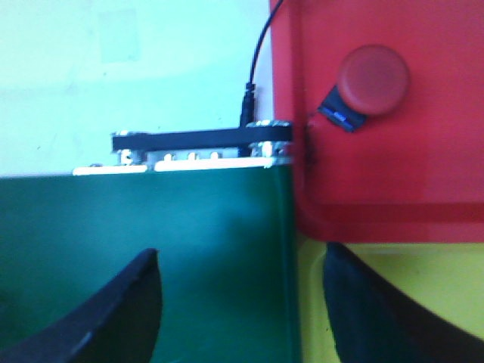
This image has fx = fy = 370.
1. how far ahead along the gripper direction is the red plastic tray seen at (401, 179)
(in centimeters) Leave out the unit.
15.2
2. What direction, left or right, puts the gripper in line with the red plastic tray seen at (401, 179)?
right
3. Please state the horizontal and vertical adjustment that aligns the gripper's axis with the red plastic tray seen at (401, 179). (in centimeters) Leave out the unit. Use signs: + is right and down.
(11.1, 2.8)
